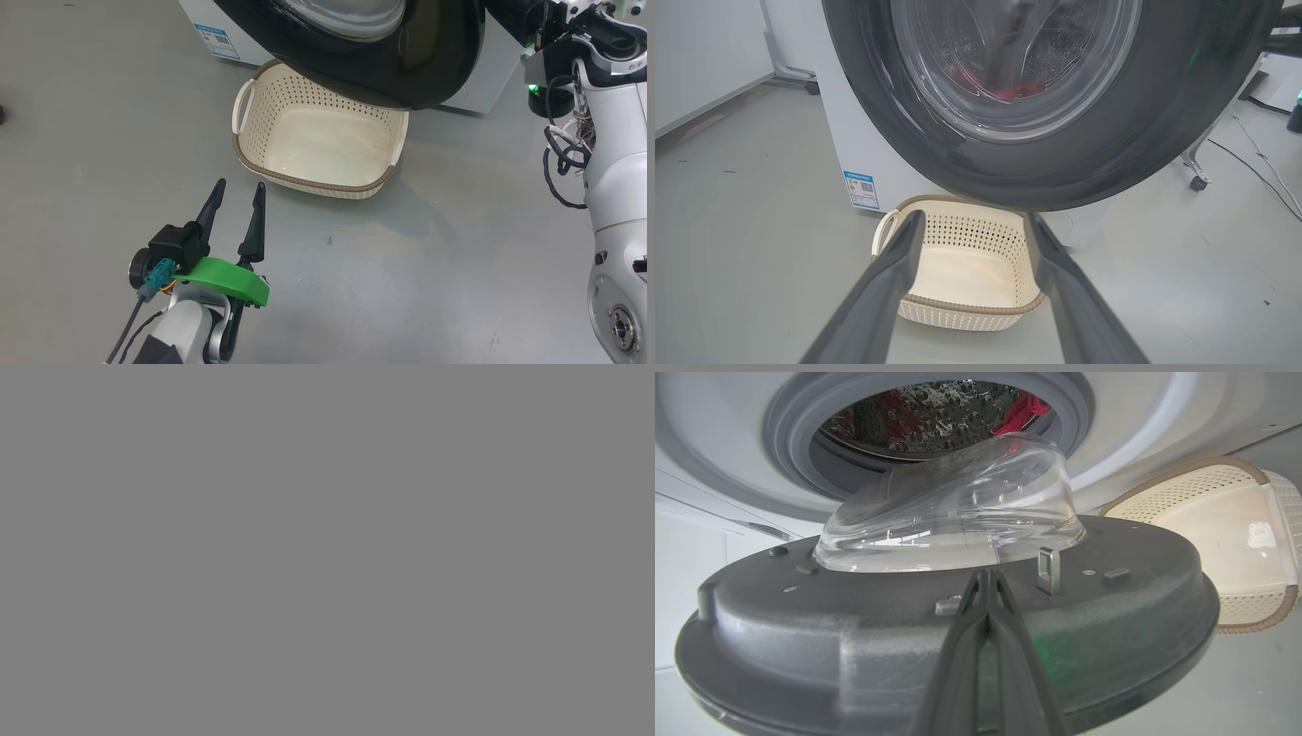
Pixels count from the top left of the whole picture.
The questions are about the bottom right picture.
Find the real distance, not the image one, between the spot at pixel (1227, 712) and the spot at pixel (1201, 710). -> 4.1 centimeters
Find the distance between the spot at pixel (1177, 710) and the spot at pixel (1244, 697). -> 12.2 centimeters
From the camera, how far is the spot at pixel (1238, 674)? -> 37.1 centimeters
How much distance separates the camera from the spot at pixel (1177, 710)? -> 45.0 centimeters
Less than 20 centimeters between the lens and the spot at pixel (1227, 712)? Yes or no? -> No
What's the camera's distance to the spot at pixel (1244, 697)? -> 36.0 centimeters
